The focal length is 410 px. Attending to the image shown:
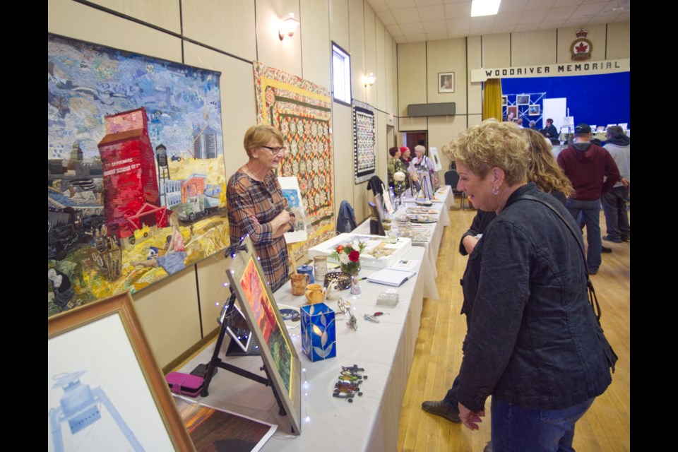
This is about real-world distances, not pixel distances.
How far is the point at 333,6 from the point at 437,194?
3.39 m

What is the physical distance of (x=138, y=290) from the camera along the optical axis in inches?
88.0

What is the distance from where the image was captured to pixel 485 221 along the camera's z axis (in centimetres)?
237

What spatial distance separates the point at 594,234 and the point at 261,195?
14.0 ft

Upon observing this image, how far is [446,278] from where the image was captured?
507 cm

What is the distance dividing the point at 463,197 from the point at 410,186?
431 centimetres

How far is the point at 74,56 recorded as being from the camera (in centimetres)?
182

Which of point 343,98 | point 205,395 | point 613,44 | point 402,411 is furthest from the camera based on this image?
point 613,44

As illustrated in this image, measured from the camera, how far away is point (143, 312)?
2305mm

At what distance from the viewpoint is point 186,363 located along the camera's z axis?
1.57 m

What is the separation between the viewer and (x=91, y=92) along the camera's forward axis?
74.9 inches

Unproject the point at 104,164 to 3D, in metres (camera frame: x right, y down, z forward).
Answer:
(-1.13, -0.29, 1.98)

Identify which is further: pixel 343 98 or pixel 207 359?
pixel 343 98

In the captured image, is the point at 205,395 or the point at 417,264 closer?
the point at 205,395

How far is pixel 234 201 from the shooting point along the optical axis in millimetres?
2299

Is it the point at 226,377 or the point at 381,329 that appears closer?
the point at 226,377

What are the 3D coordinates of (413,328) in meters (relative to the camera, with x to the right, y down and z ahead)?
(0.43, 0.59, 2.35)

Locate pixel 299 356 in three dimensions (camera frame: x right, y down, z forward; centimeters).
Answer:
(-15, 50, 158)

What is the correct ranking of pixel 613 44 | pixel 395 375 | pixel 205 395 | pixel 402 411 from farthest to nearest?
pixel 613 44
pixel 402 411
pixel 395 375
pixel 205 395

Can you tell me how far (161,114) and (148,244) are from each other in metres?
0.75

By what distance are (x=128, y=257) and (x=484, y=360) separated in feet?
5.96

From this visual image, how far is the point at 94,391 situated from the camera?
0.63 m

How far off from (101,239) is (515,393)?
1.87 metres
